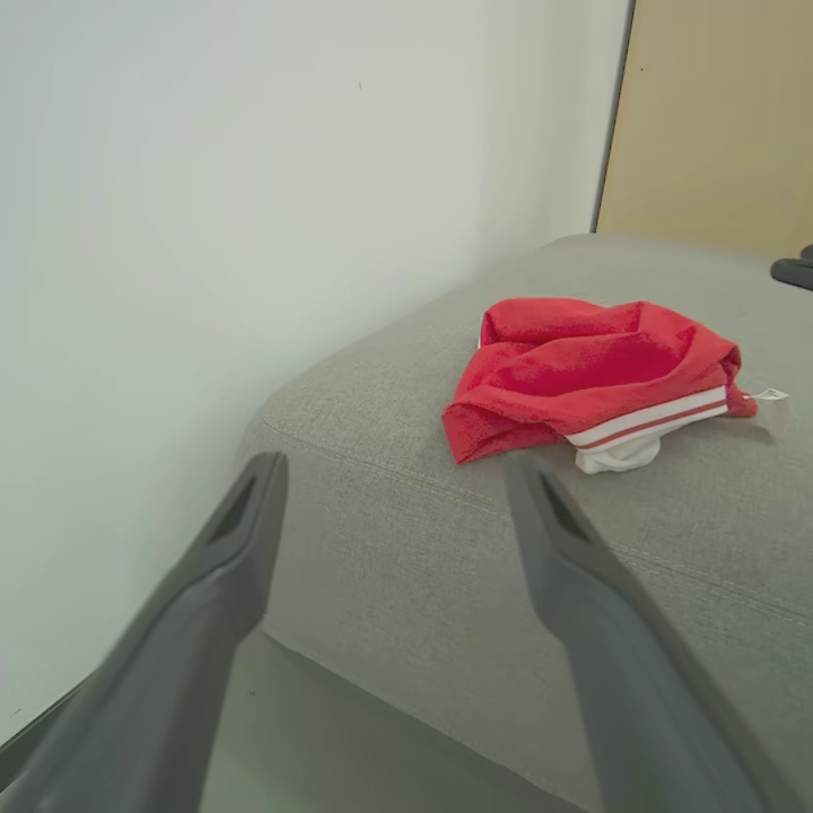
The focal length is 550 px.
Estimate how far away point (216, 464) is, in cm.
61.6
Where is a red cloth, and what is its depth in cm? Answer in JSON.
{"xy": [580, 363], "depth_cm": 37.1}
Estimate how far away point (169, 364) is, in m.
0.521
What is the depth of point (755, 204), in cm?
163.6
